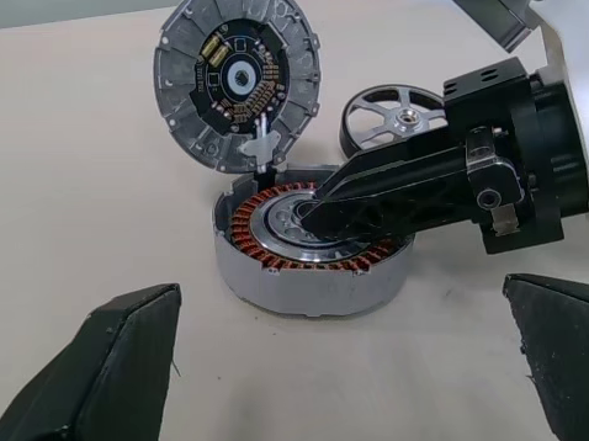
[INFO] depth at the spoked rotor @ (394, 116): 27.6 cm
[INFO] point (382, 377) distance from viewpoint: 16.8 cm
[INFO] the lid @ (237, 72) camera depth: 20.6 cm
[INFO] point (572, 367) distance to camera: 8.1 cm
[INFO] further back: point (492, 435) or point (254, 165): point (254, 165)
